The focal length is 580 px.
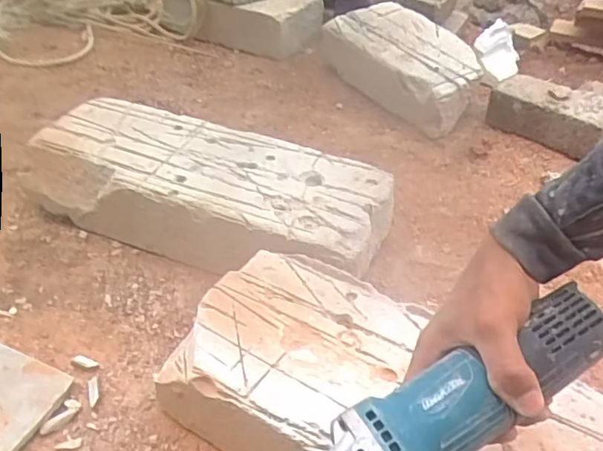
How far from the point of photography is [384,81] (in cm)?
113.2

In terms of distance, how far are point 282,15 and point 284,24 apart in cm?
2.1

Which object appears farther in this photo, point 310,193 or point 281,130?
point 281,130

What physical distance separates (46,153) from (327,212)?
0.387 meters

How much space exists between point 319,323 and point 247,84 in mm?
844

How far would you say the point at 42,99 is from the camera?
109.6 cm

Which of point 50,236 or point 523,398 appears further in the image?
point 50,236

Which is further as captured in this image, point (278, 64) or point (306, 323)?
point (278, 64)

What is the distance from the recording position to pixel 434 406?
1.173 feet

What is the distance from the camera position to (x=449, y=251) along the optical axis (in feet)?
2.762

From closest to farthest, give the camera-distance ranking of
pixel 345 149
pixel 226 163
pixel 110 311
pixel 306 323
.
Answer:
pixel 306 323, pixel 110 311, pixel 226 163, pixel 345 149

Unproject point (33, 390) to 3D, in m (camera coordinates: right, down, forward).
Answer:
(-0.272, 0.168, 0.589)

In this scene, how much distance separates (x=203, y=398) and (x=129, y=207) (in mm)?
307

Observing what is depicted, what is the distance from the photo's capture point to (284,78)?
1286 mm

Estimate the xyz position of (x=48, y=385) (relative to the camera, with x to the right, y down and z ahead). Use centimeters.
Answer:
(-25.9, 16.4, 59.3)

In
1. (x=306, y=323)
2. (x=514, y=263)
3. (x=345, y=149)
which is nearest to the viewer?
(x=514, y=263)

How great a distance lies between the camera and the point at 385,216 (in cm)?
75.1

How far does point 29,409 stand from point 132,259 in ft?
0.769

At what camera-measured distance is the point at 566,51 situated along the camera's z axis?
1.534 metres

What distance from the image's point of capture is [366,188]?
747 mm

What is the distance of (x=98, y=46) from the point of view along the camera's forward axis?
4.509 ft

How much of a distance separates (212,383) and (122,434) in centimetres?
13.9

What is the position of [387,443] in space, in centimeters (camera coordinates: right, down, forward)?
(5.1, 13.0, 34.5)
